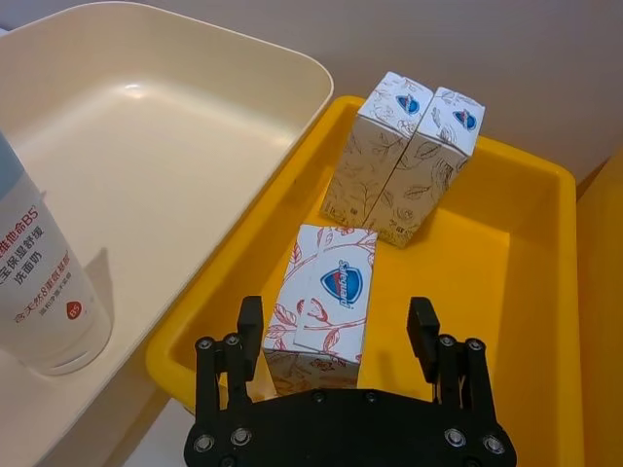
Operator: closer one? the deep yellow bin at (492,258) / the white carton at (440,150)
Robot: The white carton.
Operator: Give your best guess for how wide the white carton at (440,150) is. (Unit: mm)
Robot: About 34 mm.
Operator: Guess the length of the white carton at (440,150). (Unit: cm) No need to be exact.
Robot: About 11 cm.
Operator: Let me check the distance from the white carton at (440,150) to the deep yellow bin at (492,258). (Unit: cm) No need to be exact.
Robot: About 12 cm.
